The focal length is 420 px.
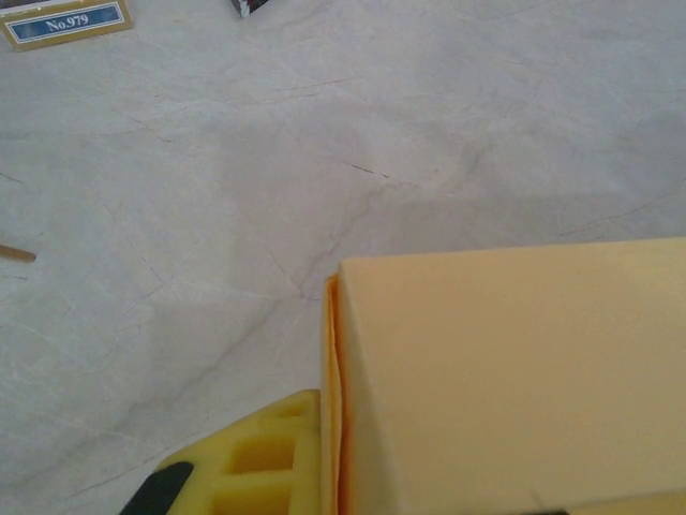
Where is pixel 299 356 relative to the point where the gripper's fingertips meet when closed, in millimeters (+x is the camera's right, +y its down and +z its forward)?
(-14, 0, 61)

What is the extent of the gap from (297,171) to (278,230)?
0.032 meters

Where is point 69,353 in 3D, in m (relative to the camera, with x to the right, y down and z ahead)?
(-0.095, 0.033, 0.147)

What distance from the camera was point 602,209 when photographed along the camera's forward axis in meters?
0.197

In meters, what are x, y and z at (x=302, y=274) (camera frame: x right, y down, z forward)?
(-0.014, 0.006, 0.169)

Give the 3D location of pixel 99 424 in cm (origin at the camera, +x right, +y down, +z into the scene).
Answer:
(-7.9, 5.5, 13.8)

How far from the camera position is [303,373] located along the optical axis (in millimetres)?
151

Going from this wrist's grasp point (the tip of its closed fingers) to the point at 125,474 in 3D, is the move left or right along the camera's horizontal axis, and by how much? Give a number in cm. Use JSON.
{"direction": "left", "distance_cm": 6.8}

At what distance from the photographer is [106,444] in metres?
0.136

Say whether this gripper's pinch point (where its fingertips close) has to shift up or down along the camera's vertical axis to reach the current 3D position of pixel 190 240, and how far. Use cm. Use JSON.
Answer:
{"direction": "up", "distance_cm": 4.3}

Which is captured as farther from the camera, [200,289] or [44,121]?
[44,121]

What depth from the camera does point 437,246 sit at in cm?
18.0

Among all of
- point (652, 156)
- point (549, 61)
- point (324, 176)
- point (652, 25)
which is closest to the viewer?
point (324, 176)

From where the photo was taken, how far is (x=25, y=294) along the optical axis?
0.510ft

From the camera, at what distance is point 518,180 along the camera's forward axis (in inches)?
7.88

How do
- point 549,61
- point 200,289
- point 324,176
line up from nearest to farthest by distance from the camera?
1. point 200,289
2. point 324,176
3. point 549,61

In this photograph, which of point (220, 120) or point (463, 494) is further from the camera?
point (220, 120)

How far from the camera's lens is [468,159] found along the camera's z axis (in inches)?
8.02

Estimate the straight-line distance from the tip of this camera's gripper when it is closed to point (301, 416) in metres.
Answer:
0.016

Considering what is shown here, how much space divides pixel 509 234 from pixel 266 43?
0.163m

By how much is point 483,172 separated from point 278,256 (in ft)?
0.350

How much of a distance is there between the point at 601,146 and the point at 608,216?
0.145 feet

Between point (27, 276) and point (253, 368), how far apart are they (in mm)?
94

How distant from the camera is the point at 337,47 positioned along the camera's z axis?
0.762ft

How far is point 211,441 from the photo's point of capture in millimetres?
70
